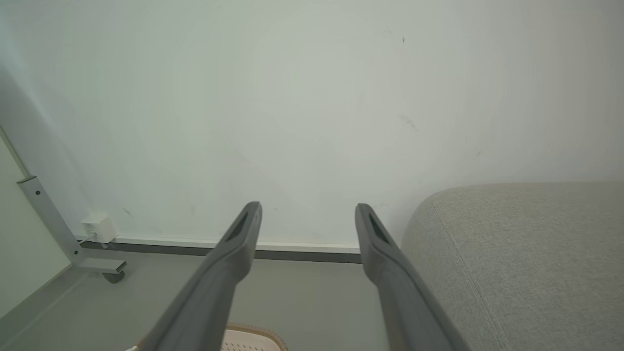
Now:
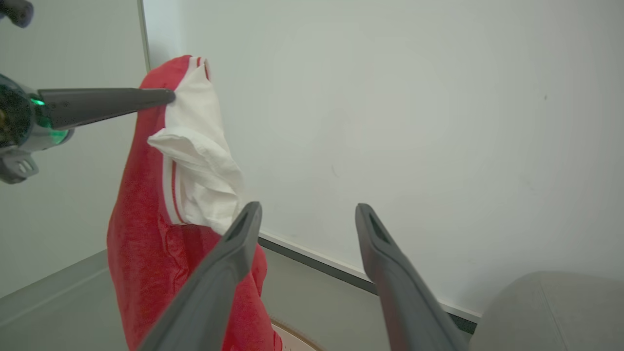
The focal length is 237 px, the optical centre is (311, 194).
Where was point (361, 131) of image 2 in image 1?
[244, 106]
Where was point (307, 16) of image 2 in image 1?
out of view
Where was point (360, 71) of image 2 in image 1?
[224, 42]
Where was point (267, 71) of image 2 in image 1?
[121, 58]
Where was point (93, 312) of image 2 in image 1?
out of view
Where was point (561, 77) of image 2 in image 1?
[401, 20]
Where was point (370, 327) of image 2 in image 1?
[307, 290]
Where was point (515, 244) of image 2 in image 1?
[402, 178]
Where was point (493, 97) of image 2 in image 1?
[350, 49]
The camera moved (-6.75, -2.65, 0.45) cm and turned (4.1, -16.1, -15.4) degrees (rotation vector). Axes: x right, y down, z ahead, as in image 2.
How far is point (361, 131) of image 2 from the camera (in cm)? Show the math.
Match in image 1: (244, 106)
Lens distortion: small
Corrected for the turn = (244, 106) rotated by (-4.1, 16.1, 15.4) degrees = (334, 122)
Disparity in x = 334 − 361 = -27 px
Pixels from centre = 334 − 311 = 23 px
Depth = (focal length × move right − pixels from centre × move ahead) ÷ disparity = (237 × (-6.75) − 23 × 0.45) ÷ (-27) = (-1599.75 − 10.35) ÷ (-27) = -1610.1 ÷ (-27) = 59.6 cm
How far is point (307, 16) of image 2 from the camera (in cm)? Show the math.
Match in image 1: out of view, so can't triangulate
Depth ≈ 56.3 cm
